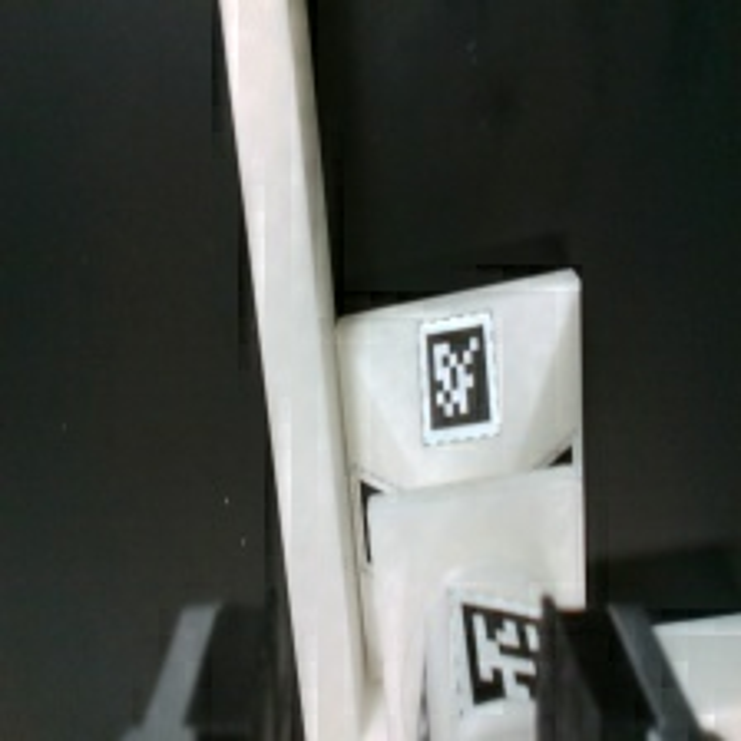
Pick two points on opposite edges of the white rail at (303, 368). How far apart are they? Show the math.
Physical size ~ 2.5 cm
Edge pixels: (264, 373), (336, 365)
Apparent size = sqrt((336 - 264)**2 + (373 - 365)**2) = 72 px
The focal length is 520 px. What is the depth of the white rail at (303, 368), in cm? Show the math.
Depth = focal length * physical size / apparent size = 520 * 2.5 / 72 = 18.1 cm
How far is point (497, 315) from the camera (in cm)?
18.1
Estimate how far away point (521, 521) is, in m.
0.137
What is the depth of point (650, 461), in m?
0.200
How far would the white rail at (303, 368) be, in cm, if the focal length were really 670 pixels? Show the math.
Depth = focal length * physical size / apparent size = 670 * 2.5 / 72 = 23.3 cm
